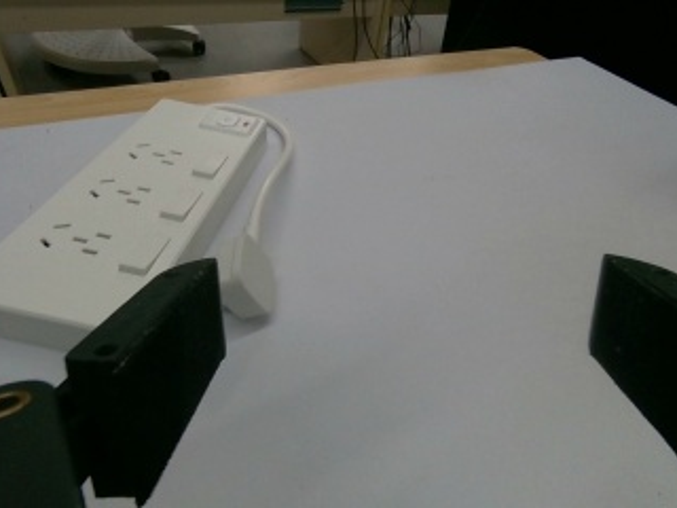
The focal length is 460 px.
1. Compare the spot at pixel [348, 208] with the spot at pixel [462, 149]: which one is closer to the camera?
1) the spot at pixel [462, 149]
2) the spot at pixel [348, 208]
2
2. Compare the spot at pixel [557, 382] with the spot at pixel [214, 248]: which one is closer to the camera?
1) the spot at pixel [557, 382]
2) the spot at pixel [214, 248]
1
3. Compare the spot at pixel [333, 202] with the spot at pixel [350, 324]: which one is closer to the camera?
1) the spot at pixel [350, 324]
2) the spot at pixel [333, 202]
1
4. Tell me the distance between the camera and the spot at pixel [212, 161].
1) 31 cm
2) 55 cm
1
